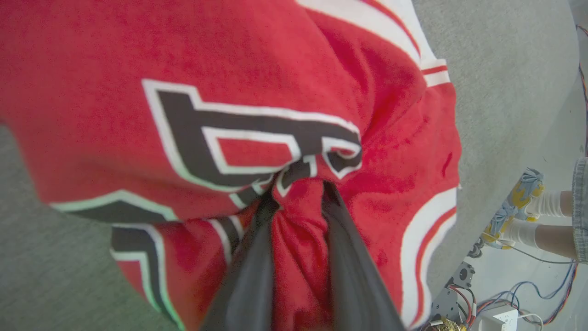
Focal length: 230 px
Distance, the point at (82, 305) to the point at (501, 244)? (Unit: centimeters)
roughly 154.3 centimeters
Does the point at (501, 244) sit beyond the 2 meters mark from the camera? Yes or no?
no
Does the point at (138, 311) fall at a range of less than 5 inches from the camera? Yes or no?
yes
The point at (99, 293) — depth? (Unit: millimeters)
roughly 77 millimeters
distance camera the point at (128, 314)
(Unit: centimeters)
roughly 8.1 centimeters
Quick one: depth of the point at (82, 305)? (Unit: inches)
roughly 2.9 inches
